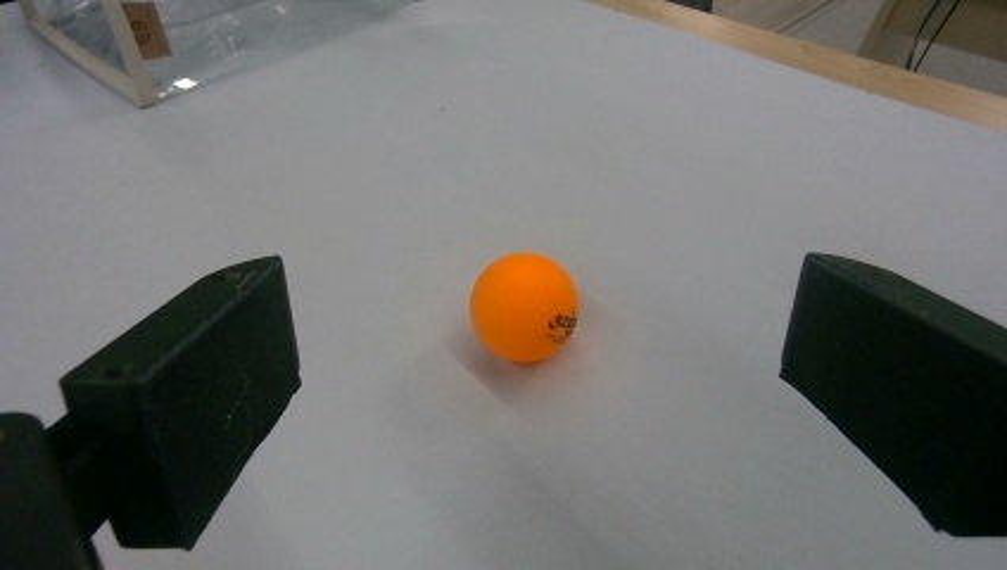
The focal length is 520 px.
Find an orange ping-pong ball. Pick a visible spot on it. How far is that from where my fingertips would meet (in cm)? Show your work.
Where the fingertips would meet: at (543, 314), depth ≈ 11.2 cm
Orange ping-pong ball: at (523, 307), depth ≈ 17.7 cm
Forward = object depth - fingertip depth = 17.7 - 11.2 = 6.5 cm
Right of the fingertips ≈ -0.2 cm
Down from the fingertips ≈ 0.1 cm
Total distance = sqrt(forward^2 + right^2 + down^2) = sqrt(6.5^2 + (-0.2)^2 + 0.1^2) = 6.5 cm
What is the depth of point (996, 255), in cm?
23.2
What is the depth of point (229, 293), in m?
0.08
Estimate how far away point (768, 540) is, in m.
0.15
